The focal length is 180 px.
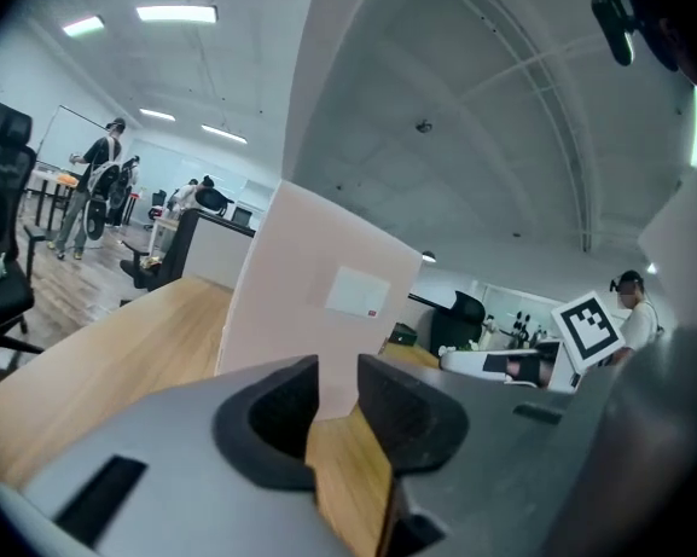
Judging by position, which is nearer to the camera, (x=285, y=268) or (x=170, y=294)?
(x=285, y=268)

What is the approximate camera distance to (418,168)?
10.455 feet

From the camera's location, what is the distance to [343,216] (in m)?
0.204

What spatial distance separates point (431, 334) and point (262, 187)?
16.921 ft

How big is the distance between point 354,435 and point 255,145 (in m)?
5.494

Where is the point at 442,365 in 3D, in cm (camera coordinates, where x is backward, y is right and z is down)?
(-15.2, 8.7, 8.1)

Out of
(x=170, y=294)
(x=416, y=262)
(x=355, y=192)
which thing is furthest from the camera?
(x=355, y=192)

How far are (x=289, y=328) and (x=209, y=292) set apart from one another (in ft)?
1.704

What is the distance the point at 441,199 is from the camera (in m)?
3.881

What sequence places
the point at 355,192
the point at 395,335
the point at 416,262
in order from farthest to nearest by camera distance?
the point at 355,192
the point at 395,335
the point at 416,262

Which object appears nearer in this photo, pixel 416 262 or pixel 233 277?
pixel 416 262

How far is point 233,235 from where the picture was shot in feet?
2.071

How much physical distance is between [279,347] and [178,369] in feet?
0.666

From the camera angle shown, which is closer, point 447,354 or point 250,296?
point 447,354

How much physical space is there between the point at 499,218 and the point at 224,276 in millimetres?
5125

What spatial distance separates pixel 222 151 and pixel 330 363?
5.675 metres

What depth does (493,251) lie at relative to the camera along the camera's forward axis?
433.5cm

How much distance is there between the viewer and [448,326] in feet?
3.500

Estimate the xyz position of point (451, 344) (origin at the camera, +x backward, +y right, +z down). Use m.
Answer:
(-1.060, 0.655, 0.428)

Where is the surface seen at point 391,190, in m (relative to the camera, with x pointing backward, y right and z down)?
(-4.205, 1.110, -2.193)

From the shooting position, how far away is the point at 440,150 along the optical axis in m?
2.550

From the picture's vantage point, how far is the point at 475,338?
114.1 cm

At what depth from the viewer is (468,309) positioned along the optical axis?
109.9cm
